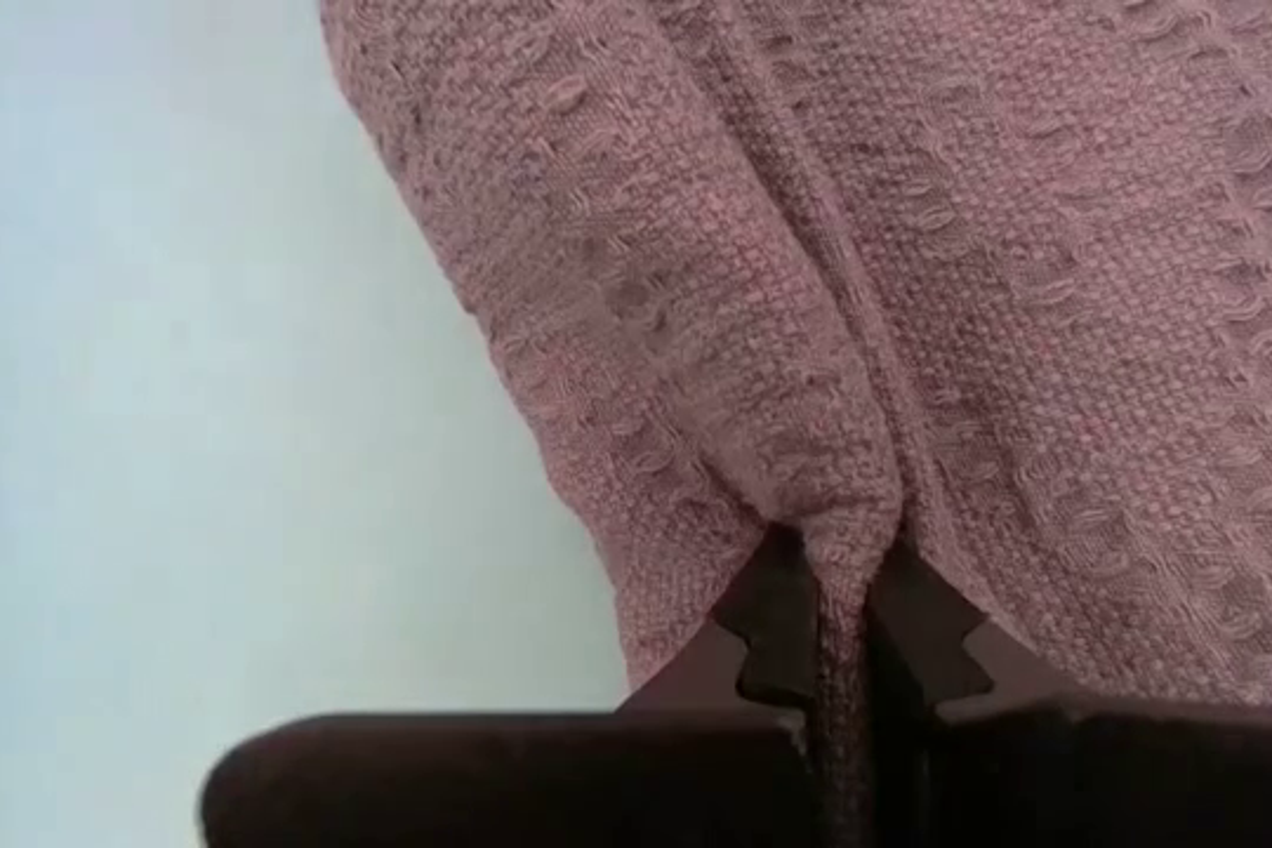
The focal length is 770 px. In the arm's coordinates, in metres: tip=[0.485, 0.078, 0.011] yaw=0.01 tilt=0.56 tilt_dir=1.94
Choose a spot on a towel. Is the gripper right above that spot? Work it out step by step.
Towel: pixel (823, 509)
Going straight down, the gripper lands at: (824, 556)
Offset right in the picture ≈ 0.003 m
Offset up in the picture ≈ 0.006 m
Picture right, in the arm's axes = (cos(yaw), sin(yaw)) = (cos(0.01), sin(0.01)) = (1.000, 0.010)
Picture up, in the arm's axes = (-sin(yaw), cos(yaw)) = (-0.010, 1.000)
Move = offset right × picture right + offset up × picture up = 0.003 × (1.000, 0.010) + 0.006 × (-0.010, 1.000) = (0.003, 0.006) m
Target = tip + move = (0.485, 0.078) + (0.003, 0.006) = (0.488, 0.084) m
Distance to move = √(0.003² + 0.006²) = 0.007 m
Lined up (within 0.02 m)? 0.007 < 0.02, so yes
